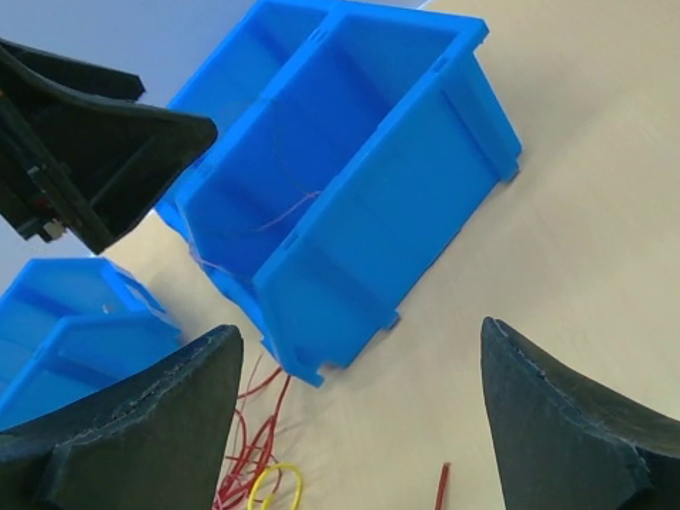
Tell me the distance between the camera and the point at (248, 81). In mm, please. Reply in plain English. The distance from the camera to the point at (248, 81) is 570 millimeters.
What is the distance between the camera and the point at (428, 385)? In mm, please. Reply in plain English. The distance between the lens and the point at (428, 385) is 352 millimeters.
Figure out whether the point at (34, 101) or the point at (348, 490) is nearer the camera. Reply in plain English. Depth-wise, of the point at (348, 490) and the point at (34, 101), the nearer is the point at (34, 101).
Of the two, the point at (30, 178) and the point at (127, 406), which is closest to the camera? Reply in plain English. Between the point at (30, 178) and the point at (127, 406), the one closer to the camera is the point at (127, 406).
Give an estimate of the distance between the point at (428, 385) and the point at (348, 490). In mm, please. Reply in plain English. The estimated distance from the point at (348, 490) to the point at (428, 385) is 82 millimeters.
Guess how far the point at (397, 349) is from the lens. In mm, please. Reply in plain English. Seen from the camera, the point at (397, 349) lies at a depth of 381 millimeters.
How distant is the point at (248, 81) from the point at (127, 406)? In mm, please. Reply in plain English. The 3D distance between the point at (127, 406) and the point at (248, 81) comes to 520 millimeters.
